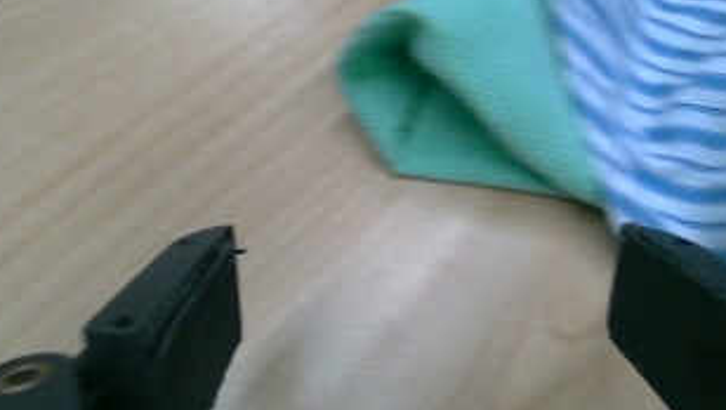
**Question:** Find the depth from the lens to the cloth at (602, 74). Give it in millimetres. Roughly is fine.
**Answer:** About 164 millimetres.

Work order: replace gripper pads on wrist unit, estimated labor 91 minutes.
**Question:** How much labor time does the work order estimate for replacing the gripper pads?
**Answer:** The work order estimates 91 minutes of labor.

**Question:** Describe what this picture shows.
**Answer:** A slightly blurry view past two black gripper fingers shows a light tabletop with a folded green textured cloth and a blue and white striped fabric at the upper right.

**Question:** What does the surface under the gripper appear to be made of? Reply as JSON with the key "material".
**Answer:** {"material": "wood"}

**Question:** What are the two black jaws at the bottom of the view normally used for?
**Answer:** They are used for gripping and holding objects.

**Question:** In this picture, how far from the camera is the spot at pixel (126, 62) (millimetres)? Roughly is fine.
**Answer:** About 176 millimetres.

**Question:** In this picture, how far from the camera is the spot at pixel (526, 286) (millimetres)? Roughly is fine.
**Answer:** About 135 millimetres.

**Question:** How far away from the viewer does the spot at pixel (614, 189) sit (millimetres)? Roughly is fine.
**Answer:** About 146 millimetres.

